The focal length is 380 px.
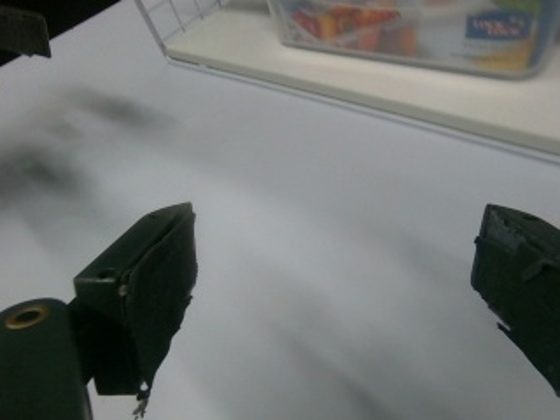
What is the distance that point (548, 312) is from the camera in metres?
0.070

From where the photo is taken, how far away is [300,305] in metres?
0.167

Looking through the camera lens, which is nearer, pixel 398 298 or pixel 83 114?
pixel 398 298

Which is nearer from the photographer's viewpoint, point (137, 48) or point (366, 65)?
point (366, 65)

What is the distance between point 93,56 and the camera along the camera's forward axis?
1.343ft

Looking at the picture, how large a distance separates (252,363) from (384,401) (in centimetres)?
5.3

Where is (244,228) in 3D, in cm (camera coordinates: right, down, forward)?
(-1.9, 1.0, 20.3)

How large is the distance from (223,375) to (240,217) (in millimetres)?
83

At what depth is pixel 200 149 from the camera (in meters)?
0.257

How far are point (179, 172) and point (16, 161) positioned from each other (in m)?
0.156

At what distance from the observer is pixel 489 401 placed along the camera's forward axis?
0.125 m

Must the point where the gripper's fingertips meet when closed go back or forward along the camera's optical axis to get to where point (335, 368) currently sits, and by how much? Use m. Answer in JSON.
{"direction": "forward", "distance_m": 0.034}

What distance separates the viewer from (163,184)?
0.244m

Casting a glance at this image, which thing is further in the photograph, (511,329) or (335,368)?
(335,368)

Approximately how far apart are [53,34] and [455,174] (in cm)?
53.2

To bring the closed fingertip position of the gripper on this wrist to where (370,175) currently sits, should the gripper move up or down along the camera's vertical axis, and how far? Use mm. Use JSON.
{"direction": "up", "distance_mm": 25}

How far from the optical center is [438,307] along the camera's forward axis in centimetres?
15.0

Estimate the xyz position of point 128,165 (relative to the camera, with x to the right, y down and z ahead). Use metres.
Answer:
(-0.104, -0.031, 0.267)

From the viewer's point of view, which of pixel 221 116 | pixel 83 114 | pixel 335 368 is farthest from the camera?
pixel 83 114

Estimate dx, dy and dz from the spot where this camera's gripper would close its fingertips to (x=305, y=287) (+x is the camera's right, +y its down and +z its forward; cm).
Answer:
(-0.2, 2.9, 5.9)

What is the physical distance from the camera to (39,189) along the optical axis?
27.3cm

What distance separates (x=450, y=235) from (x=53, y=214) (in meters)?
0.239

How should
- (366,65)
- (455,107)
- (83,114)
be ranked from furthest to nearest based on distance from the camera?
(83,114) > (366,65) > (455,107)

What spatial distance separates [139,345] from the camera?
6.7 centimetres

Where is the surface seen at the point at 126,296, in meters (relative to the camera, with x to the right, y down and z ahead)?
(-0.025, 0.014, 0.063)

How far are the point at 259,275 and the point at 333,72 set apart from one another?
5.81 inches

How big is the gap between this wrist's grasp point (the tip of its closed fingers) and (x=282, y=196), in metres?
0.101
